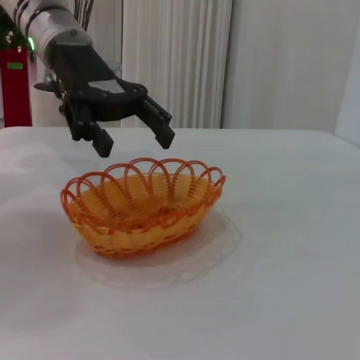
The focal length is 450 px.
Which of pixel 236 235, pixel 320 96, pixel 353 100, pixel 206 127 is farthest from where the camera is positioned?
pixel 206 127

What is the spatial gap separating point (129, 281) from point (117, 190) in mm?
135

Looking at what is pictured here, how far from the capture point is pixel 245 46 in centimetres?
162.0

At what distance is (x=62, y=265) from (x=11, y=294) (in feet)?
0.163

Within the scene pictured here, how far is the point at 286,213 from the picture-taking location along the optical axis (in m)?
0.504

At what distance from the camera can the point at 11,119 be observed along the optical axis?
291.3cm

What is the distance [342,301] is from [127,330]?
0.550ft

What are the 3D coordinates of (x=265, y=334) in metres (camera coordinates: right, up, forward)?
(0.058, -0.105, 0.309)

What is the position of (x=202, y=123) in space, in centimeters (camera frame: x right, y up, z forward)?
(9.3, 23.8, 189.8)

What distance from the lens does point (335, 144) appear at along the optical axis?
807 mm

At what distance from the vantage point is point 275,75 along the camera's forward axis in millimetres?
1392

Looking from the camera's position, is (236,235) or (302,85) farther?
(302,85)

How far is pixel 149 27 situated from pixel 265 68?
50.6 centimetres

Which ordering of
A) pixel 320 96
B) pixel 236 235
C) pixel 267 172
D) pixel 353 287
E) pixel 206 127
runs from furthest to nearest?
pixel 206 127
pixel 320 96
pixel 267 172
pixel 236 235
pixel 353 287

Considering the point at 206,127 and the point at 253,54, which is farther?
the point at 206,127

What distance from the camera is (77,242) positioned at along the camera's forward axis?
41.5 centimetres

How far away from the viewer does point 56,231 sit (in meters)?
0.433

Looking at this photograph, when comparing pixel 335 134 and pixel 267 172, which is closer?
pixel 267 172

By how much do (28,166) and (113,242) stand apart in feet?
0.878

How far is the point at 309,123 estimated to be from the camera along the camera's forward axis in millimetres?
1204

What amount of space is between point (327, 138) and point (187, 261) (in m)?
0.551

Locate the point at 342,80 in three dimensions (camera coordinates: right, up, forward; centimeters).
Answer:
(38.0, 23.3, 105.1)

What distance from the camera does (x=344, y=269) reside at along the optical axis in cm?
39.5
